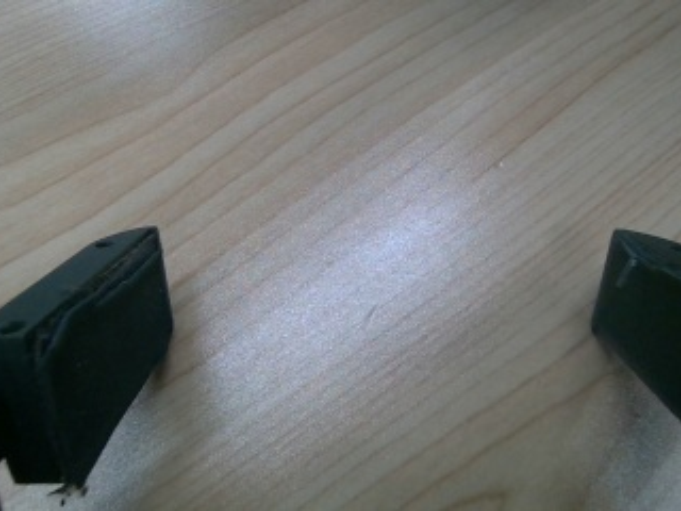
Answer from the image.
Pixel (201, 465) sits 8.9 cm from the camera.
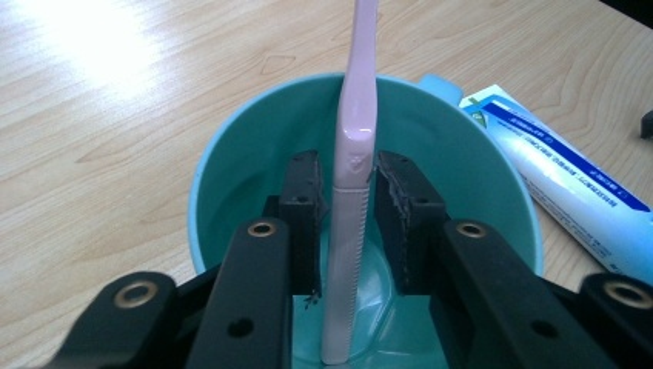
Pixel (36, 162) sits 18.3 cm from the camera.
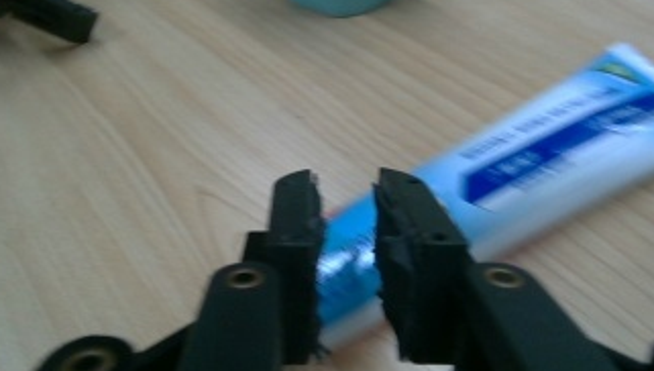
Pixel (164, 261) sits 17.3 cm from the camera.
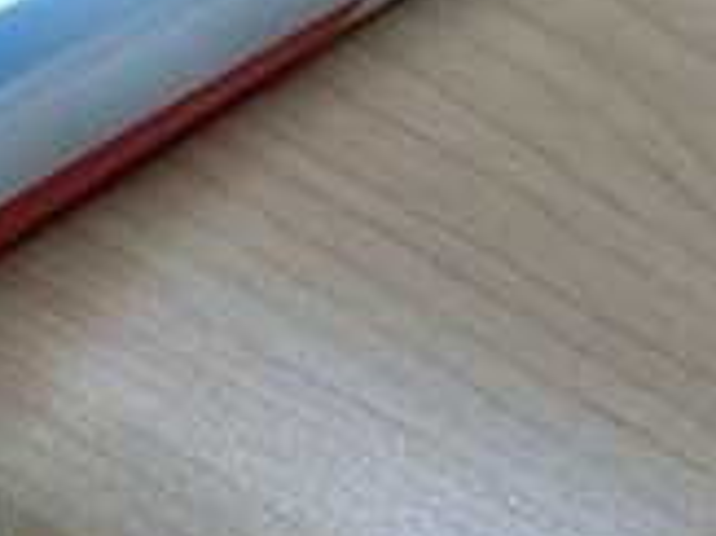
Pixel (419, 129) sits 12.7 cm from the camera.
